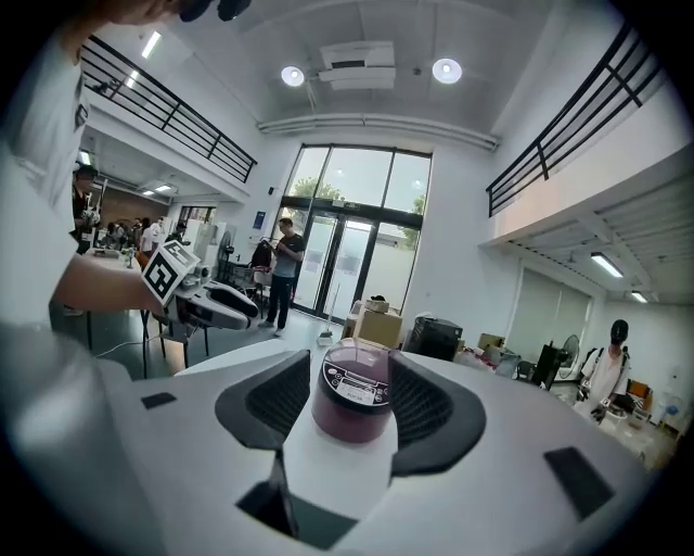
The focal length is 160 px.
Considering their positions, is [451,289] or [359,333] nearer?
[359,333]

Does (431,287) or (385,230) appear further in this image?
(385,230)

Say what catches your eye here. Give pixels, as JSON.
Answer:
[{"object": "cooker", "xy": [352, 402]}]

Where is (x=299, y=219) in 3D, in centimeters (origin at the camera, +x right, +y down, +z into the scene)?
(-120.7, -134.3, 387.4)

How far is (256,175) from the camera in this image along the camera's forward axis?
12.961 feet

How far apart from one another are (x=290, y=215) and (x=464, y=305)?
4.480 metres

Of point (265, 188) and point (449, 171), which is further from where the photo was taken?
point (265, 188)

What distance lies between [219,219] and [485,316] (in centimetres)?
739.7

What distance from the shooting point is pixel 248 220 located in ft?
12.829

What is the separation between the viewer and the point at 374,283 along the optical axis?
11.421 feet

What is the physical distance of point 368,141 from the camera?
3.495 m

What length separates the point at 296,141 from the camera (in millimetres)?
3763

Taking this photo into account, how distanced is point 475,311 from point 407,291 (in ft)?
4.789

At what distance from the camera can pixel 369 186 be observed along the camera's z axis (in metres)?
3.584

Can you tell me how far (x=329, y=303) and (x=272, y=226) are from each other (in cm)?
246.7

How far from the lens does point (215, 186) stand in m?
3.032

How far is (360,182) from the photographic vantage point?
3632mm

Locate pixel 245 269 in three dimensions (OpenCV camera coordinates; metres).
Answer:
(-2.293, -0.093, 3.312)
